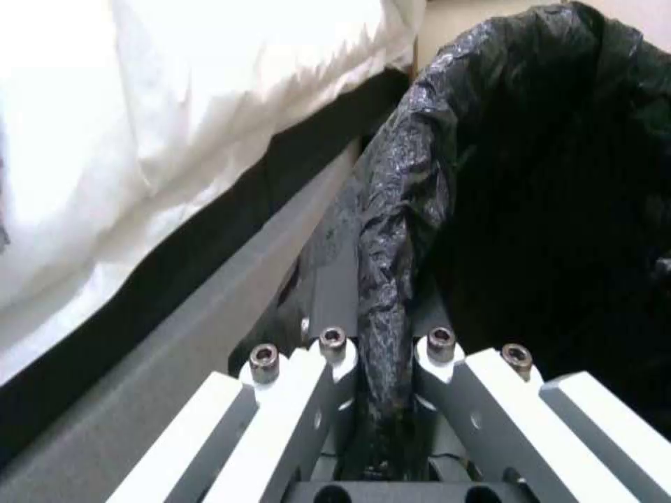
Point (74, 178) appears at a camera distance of 243 millimeters.
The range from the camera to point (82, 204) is 252 millimeters.
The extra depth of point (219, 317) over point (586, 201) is 288 millimeters.
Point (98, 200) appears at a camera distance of 266 millimeters.
